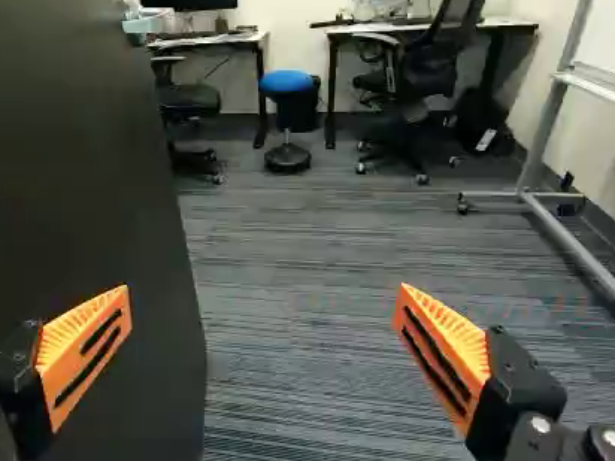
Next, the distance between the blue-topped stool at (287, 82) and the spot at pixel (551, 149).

4.9 feet

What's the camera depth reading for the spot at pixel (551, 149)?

7.0 feet

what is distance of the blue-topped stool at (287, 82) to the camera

6.4 feet

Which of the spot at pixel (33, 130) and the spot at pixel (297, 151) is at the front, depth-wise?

the spot at pixel (33, 130)

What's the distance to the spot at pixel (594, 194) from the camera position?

6.0 feet

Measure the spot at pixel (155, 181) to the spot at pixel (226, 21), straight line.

8.0 feet

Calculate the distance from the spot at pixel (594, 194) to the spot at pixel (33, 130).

7.2 feet

